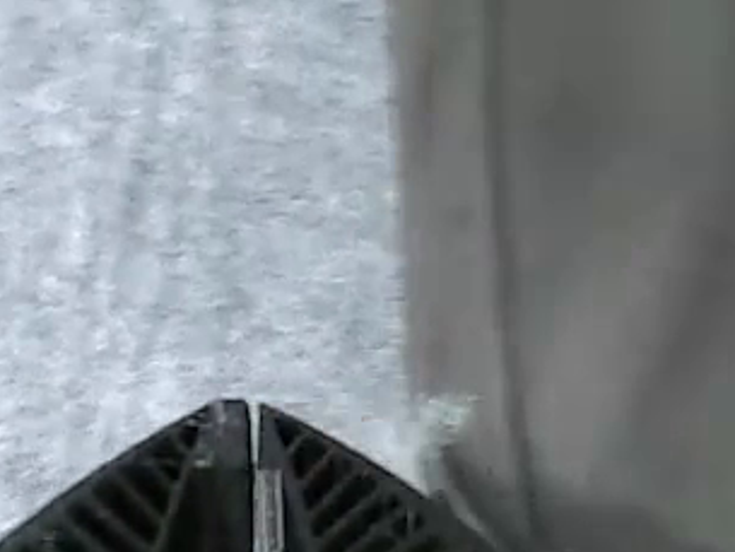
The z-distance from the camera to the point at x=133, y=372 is 217 mm.
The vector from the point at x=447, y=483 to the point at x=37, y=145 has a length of 105 mm.
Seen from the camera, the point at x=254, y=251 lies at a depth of 212 mm.
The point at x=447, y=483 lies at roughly 223 mm from the camera.
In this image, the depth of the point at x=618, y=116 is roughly 209 mm.
